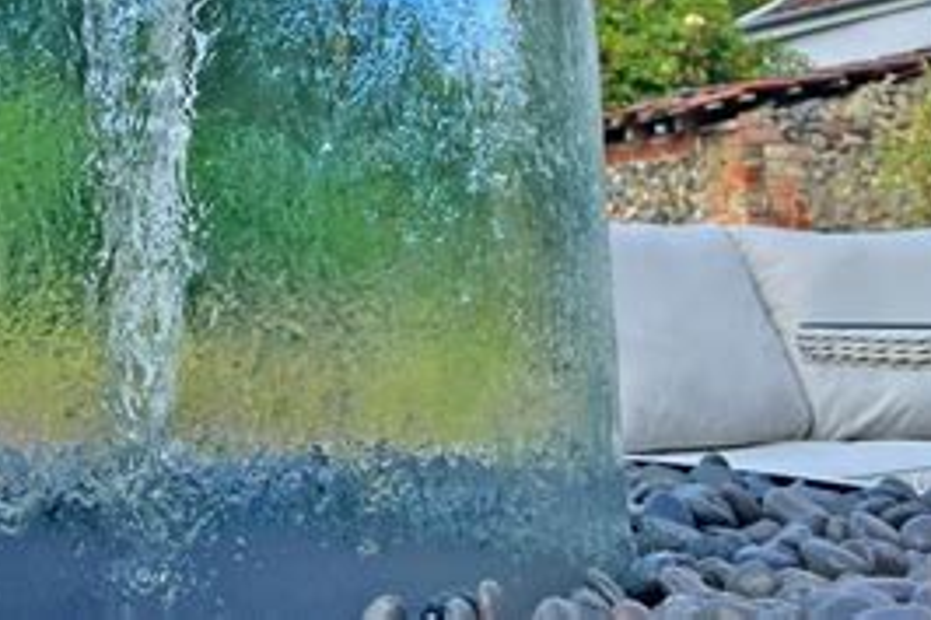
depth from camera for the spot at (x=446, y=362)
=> 3.67 m
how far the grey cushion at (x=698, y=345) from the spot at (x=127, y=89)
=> 1.71 m
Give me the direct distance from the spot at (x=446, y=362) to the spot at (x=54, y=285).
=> 0.61 m
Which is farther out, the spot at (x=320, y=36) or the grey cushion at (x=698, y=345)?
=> The grey cushion at (x=698, y=345)
